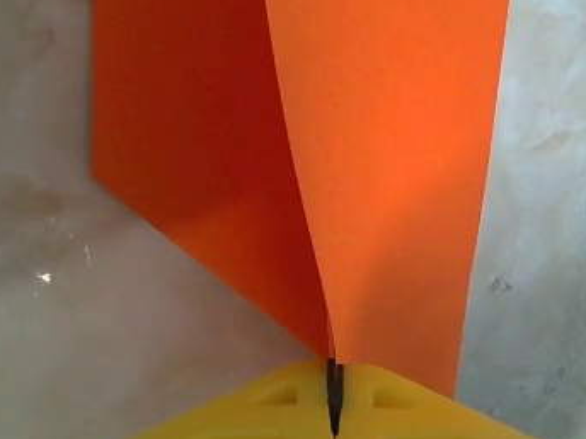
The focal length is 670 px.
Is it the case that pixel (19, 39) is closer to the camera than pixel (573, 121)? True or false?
True.

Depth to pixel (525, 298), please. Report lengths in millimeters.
Along the camera's viewing axis, pixel (525, 298) is 221 mm out.

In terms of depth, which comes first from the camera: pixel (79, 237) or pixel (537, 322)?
Of pixel (79, 237) and pixel (537, 322), the shallower in depth is pixel (79, 237).

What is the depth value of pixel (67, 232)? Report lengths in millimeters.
The estimated depth of pixel (67, 232) from the camera is 112 mm.

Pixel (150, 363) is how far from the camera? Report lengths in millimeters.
From the viewpoint of this photo, pixel (150, 363) is 133 mm away.

